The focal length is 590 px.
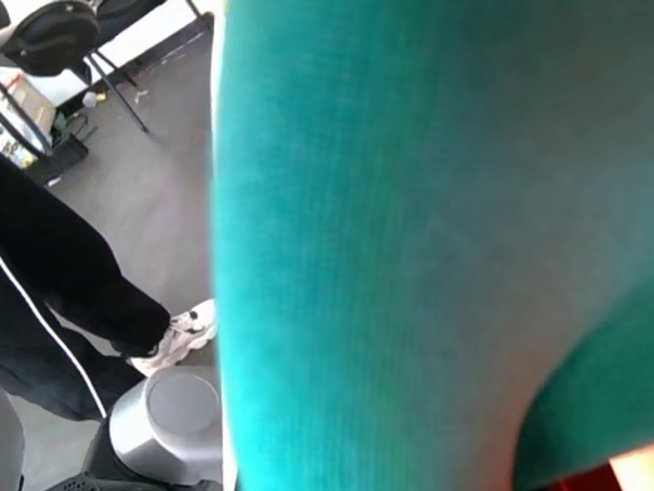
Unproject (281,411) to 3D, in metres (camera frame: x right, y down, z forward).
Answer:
(-0.004, 0.016, 0.058)

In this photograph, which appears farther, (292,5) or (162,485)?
(162,485)

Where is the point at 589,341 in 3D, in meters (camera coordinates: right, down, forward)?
(0.028, 0.010, 0.061)

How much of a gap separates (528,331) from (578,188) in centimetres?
1.5

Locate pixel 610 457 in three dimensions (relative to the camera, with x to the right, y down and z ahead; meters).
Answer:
(0.032, 0.024, 0.066)

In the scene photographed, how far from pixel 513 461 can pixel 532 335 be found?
0.048ft

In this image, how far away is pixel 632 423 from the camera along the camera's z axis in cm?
6.5

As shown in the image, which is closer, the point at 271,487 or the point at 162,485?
the point at 271,487

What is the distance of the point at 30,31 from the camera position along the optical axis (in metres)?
0.36

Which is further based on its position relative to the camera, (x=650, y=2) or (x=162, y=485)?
(x=162, y=485)

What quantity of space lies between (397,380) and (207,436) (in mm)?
404

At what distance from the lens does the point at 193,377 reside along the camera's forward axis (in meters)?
0.46

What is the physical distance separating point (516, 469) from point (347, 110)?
1.67 inches

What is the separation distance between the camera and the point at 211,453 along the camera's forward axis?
42.5cm

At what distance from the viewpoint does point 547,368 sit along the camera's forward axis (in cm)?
6.2

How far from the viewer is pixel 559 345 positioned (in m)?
0.06

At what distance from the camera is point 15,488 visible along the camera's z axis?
0.917 feet

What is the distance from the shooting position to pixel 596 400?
6.4 cm

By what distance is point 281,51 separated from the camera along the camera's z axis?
0.182 ft
